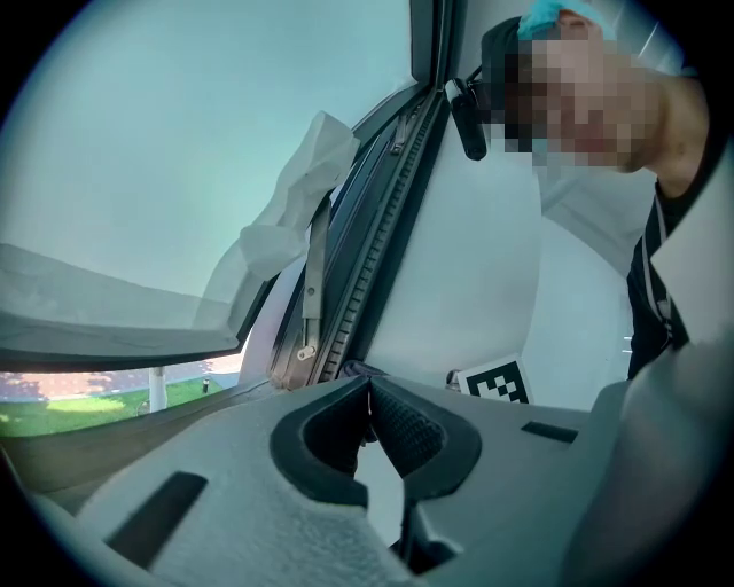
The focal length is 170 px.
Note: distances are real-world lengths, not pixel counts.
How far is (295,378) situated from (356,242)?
0.784 feet

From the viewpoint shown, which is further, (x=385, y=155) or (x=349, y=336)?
(x=385, y=155)

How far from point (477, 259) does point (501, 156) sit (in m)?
0.307

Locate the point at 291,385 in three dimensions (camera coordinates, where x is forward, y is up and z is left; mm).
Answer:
(250, -156, 124)

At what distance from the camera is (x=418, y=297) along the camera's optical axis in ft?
0.874

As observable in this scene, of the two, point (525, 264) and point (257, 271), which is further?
point (525, 264)

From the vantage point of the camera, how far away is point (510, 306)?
21.9 centimetres

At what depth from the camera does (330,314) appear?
248mm

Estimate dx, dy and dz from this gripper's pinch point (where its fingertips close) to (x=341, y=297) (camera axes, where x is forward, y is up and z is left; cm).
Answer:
(13.5, 4.3, 4.5)

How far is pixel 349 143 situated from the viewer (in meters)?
0.234

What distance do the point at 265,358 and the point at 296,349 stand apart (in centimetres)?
10.6

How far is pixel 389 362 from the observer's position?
255mm

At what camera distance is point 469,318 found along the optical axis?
0.771 feet

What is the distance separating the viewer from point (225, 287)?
21.2 centimetres

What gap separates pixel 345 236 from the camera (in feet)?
0.884

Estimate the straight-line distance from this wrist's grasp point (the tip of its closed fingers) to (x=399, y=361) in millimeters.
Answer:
157

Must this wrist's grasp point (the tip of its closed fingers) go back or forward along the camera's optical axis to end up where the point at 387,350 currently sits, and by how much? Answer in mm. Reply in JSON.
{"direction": "forward", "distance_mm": 151}

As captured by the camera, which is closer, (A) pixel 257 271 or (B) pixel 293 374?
(A) pixel 257 271

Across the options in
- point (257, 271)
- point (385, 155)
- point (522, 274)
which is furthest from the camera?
point (385, 155)

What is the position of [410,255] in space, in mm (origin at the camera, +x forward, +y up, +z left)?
(284, 60, -72)

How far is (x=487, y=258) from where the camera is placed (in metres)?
0.251

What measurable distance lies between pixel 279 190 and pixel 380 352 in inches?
10.88

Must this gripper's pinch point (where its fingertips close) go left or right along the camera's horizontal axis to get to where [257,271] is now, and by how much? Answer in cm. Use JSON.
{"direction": "left", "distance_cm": 13.9}

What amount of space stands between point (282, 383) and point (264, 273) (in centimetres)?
19.1

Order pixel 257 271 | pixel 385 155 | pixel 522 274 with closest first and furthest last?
pixel 257 271
pixel 522 274
pixel 385 155

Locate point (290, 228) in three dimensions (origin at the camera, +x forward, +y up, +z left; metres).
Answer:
(0.207, 0.080, 0.099)
